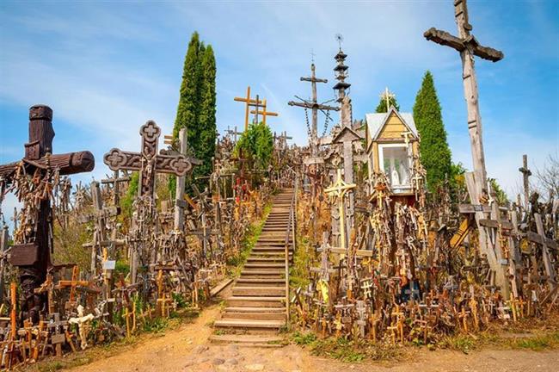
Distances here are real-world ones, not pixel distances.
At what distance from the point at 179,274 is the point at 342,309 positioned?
4.89 metres

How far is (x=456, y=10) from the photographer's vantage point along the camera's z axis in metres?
10.8

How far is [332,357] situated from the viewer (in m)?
6.98

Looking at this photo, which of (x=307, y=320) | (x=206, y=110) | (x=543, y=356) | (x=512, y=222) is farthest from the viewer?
(x=206, y=110)

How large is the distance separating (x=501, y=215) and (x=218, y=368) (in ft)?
28.6

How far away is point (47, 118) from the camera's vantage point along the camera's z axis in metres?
8.05

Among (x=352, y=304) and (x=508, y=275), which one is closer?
(x=352, y=304)

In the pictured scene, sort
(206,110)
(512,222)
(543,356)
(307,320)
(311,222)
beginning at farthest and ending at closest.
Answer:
(206,110) > (311,222) > (512,222) > (307,320) > (543,356)

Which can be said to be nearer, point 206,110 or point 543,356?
point 543,356

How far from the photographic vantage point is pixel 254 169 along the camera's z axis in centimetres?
2519

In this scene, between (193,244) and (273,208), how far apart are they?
5901 millimetres

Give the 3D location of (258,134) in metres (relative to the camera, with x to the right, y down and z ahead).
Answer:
(-1.56, -3.78, 27.92)

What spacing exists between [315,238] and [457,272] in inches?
240

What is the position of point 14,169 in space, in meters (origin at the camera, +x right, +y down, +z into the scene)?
(-5.47, -0.35, 7.80)

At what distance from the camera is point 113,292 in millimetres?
8281

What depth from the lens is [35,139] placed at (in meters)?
7.95

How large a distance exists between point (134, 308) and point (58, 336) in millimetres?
1555

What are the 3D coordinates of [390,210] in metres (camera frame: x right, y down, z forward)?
(2.52, 0.56, 8.64)

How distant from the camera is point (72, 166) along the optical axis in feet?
25.4

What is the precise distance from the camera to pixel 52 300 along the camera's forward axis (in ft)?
24.7

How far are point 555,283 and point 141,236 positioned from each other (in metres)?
10.5

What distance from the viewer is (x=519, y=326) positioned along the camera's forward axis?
8.35m
